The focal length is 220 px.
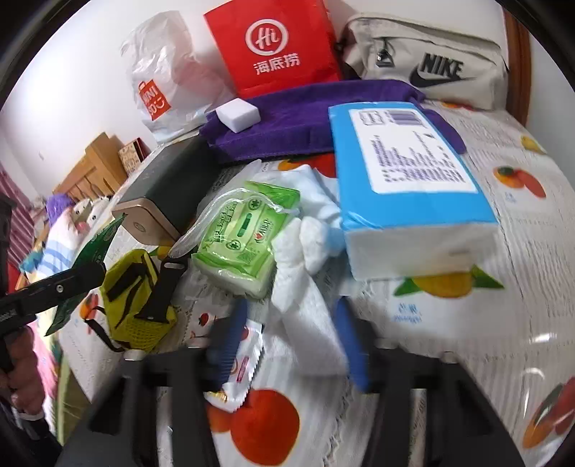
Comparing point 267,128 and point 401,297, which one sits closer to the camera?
point 401,297

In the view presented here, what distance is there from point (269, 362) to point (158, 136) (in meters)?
0.61

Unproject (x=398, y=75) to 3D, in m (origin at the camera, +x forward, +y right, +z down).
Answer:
(0.278, 0.191, -0.305)

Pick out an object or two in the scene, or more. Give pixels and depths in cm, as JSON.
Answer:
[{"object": "blue tissue pack", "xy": [406, 172], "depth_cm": 10.5}, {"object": "light green wipes pack", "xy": [244, 237], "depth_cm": 13.6}, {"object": "fruit-print sachet", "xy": [244, 363], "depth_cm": 12.2}, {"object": "crumpled white tissue", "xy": [309, 323], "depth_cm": 11.7}]

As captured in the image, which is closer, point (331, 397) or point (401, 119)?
point (331, 397)

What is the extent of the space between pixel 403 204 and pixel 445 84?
0.39 metres

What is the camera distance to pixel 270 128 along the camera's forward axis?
1.019 feet

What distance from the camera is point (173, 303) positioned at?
0.16 meters

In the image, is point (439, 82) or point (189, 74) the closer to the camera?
point (439, 82)

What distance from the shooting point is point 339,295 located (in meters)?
0.14

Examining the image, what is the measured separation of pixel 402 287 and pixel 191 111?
51.5 cm

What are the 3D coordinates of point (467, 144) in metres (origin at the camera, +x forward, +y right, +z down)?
(0.196, 0.224, -0.128)

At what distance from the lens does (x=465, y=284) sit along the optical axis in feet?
0.37

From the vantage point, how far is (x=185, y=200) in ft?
0.70

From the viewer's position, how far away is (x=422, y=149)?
11.4 centimetres

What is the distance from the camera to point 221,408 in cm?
10.6

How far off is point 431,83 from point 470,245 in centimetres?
36.8

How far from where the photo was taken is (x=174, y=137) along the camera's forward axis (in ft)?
1.50
